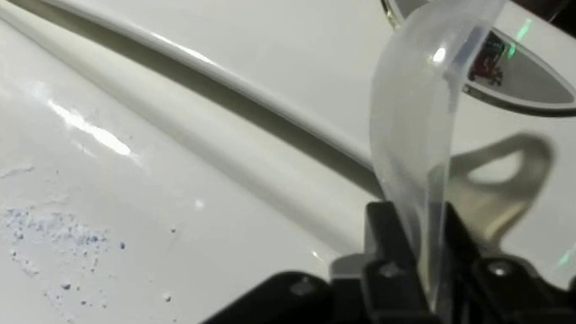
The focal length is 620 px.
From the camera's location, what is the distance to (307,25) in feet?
0.80

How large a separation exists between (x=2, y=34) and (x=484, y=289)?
19.1 cm

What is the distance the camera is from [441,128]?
166mm

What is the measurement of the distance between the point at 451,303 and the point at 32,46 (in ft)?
0.56

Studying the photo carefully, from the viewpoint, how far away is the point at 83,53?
246 millimetres

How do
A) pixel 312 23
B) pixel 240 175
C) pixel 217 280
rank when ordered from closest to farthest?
pixel 217 280
pixel 240 175
pixel 312 23

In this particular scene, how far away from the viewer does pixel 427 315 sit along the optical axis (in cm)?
10.4

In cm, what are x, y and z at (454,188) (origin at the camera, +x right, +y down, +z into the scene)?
(5.9, 1.0, 22.0)

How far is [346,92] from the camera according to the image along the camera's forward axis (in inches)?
9.09

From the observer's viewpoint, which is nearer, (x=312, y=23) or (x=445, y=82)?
(x=445, y=82)

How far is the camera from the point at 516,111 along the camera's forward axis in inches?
9.41

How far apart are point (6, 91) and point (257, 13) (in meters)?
0.10

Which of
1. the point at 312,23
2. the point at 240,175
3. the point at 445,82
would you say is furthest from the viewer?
the point at 312,23

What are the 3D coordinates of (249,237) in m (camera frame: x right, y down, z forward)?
(-0.013, 0.025, 0.204)

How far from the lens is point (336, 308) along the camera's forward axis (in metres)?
0.12

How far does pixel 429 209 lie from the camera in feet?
0.53

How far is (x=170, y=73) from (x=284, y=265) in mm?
92

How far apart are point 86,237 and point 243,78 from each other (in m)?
0.08

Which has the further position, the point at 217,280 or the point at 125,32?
the point at 125,32

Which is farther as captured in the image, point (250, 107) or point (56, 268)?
point (250, 107)

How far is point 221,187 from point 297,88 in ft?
0.16

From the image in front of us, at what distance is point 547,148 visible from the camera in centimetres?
23.4

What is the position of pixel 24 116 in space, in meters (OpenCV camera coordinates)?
(-0.091, -0.016, 0.218)
